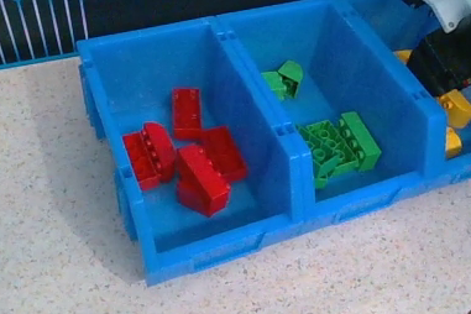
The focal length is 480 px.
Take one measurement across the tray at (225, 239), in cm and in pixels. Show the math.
Real span ≈ 25.0 cm
Edges: (284, 4), (355, 217)
Span in the image = sqrt((355 - 284)^2 + (217 - 4)^2) = 225 px
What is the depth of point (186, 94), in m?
0.571
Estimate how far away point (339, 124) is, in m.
0.563
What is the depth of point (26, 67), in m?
0.615
